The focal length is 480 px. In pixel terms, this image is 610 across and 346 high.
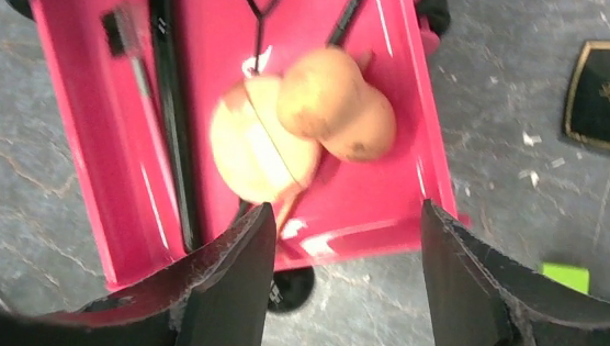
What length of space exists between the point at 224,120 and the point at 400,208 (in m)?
0.092

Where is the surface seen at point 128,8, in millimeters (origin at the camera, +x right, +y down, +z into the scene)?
(-88, -83, 246)

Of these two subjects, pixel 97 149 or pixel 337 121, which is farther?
pixel 97 149

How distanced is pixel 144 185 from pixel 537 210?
231 millimetres

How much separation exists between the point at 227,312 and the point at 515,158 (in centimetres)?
24.9

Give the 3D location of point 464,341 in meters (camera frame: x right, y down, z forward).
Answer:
(0.034, 0.035, 0.097)

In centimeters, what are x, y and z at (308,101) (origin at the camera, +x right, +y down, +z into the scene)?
(0.2, -2.7, 17.9)

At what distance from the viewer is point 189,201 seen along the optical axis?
9.66 inches

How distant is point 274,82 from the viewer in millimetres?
216

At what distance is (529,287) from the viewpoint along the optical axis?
0.080m

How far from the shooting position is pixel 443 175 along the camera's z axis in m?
0.181

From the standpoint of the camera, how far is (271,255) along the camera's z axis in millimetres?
153

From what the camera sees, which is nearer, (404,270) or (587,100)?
(587,100)

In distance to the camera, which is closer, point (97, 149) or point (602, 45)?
point (97, 149)

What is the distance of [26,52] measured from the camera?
46.6 centimetres

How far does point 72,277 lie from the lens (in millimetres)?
414

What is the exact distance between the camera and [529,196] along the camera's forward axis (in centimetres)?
28.8

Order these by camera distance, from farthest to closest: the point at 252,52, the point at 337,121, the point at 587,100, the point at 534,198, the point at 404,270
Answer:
1. the point at 404,270
2. the point at 534,198
3. the point at 587,100
4. the point at 252,52
5. the point at 337,121

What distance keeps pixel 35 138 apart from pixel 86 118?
247mm

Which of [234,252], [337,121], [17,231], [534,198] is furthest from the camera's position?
[17,231]

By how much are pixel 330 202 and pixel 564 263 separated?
0.521 feet

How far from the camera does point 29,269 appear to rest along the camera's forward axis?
17.00 inches

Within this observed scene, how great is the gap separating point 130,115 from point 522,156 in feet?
0.766
